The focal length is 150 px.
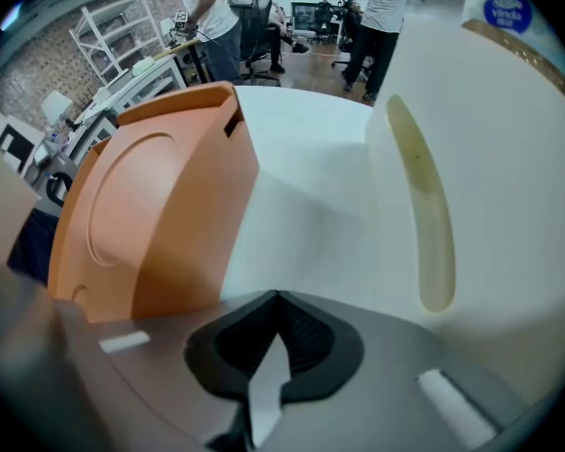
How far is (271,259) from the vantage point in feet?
0.325

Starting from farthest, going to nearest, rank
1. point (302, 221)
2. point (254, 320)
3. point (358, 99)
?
point (358, 99) > point (302, 221) > point (254, 320)

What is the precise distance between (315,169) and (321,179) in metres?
0.012

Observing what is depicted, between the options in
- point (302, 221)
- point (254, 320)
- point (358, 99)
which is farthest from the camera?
point (358, 99)

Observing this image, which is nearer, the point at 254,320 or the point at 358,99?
the point at 254,320

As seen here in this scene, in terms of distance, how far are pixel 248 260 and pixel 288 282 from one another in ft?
0.101

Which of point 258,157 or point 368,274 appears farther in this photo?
point 258,157

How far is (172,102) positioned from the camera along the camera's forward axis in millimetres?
59

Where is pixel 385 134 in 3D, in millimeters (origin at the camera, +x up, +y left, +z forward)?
(80, -91, 101)

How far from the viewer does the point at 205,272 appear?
0.239ft

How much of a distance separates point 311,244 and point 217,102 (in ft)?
0.340

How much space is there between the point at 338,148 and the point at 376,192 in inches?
2.18

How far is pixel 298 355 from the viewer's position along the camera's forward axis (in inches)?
3.07

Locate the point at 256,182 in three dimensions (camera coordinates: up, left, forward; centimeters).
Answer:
(3.6, 2.1, 11.7)

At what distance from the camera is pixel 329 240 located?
0.102m

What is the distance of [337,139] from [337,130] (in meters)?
0.016

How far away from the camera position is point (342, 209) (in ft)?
0.356

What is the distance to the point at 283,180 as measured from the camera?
11.7 centimetres

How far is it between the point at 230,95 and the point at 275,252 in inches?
3.80

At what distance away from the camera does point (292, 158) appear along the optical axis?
0.405 feet

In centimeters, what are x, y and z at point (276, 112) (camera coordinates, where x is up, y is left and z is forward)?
(13.2, 0.8, 14.5)

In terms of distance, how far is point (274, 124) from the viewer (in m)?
0.139

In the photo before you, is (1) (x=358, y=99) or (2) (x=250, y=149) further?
(1) (x=358, y=99)
